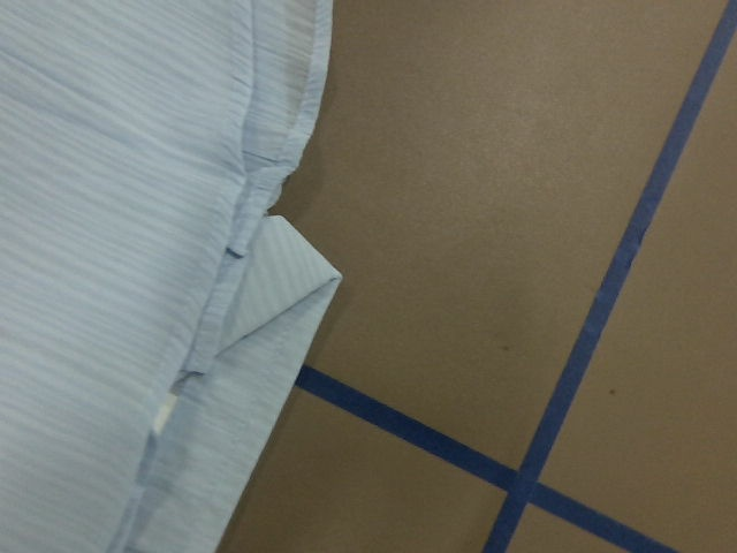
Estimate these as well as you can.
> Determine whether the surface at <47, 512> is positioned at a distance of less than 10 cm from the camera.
No
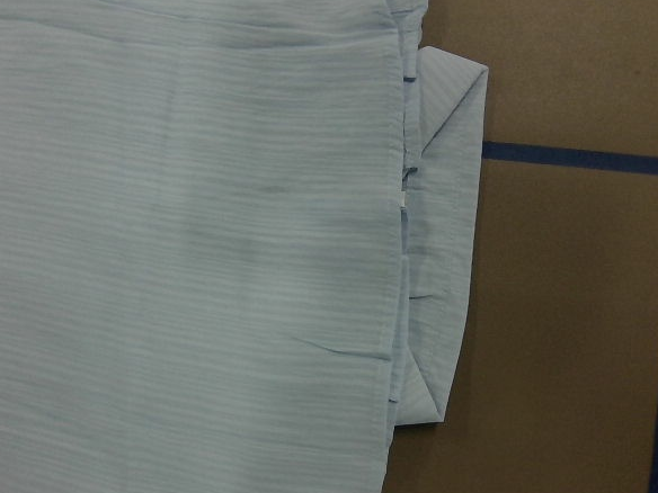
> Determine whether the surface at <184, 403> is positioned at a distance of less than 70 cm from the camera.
Yes
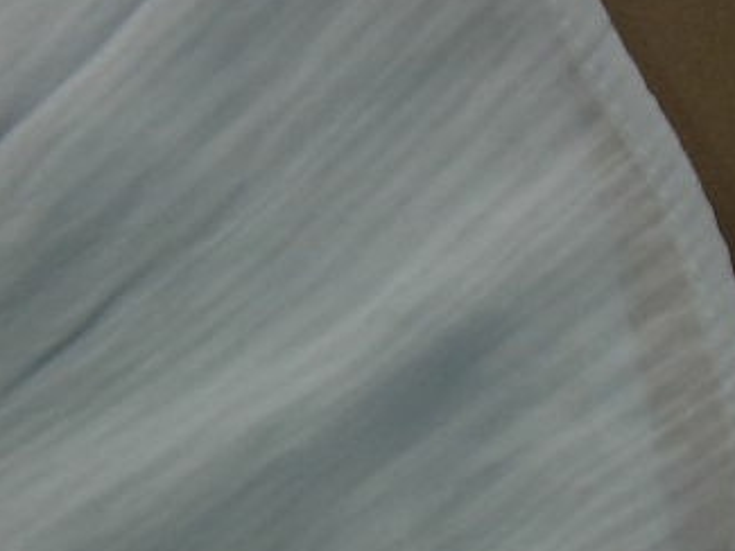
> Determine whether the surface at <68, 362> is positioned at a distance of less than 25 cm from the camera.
Yes
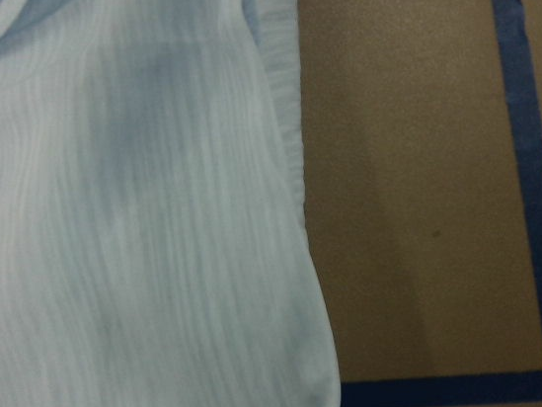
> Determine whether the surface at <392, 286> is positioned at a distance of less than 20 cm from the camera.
Yes
